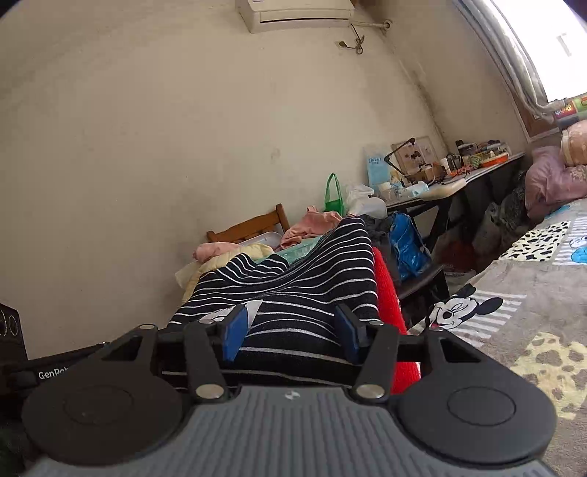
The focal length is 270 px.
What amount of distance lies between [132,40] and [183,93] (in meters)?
0.666

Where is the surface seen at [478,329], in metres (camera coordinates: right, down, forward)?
(0.346, 0.150, 0.399)

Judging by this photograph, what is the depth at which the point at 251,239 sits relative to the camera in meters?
1.339

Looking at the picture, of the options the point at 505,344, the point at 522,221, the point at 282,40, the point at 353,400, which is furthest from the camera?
the point at 282,40

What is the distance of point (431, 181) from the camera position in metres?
1.492

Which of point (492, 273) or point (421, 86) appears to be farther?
point (421, 86)

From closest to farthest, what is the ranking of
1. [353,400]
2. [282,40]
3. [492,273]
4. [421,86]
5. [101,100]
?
[353,400] < [492,273] < [101,100] < [282,40] < [421,86]

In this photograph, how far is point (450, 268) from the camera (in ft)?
4.616

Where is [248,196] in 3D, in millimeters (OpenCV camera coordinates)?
(-215, -263, 1395)

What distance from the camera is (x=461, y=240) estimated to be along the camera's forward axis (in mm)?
1614

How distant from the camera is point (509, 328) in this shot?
1.144ft

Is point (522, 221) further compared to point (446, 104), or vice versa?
point (446, 104)

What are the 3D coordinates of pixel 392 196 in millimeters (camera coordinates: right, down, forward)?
(500, -248, 1261)

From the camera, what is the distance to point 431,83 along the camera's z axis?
1.588 meters

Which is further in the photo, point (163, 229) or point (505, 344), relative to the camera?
point (163, 229)

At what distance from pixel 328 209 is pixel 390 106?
1047mm

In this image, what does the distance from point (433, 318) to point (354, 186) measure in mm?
844

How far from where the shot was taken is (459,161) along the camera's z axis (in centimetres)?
147.7

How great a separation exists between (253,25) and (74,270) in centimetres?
184.7

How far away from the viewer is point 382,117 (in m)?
1.625

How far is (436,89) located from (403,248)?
1.448 m

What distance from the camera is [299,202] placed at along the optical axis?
1462mm

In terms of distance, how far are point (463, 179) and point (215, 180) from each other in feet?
3.847
